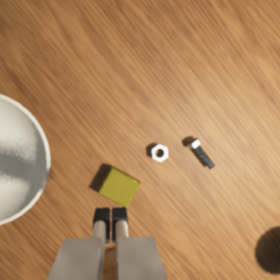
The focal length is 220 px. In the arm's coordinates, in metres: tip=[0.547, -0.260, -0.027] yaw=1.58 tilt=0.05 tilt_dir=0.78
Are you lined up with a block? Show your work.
Block: at (118, 186)
Where the gripper would land: (109, 184)
Gap right in the image ~ 0.009 m
Gap up in the image ~ -0.002 m
Image right, in the arm's axes = (cos(yaw), sin(yaw)) = (cos(1.58), sin(1.58)) = (-0.009, 1.000)
Image up, in the arm's axes = (-sin(yaw), cos(yaw)) = (-1.000, -0.009)
Move = gap right * image right + gap up * image up = 0.009 * (-0.009, 1.000) + (-0.002) * (-1.000, -0.009) = (0.002, 0.009) m
Goal = tip + move = (0.547, -0.260) + (0.002, 0.009) = (0.549, -0.251) m
Length of the move = sqrt(0.002**2 + 0.009**2) = 0.009 m
Lined up (within 0.02 m)? 0.009 < 0.02, so yes
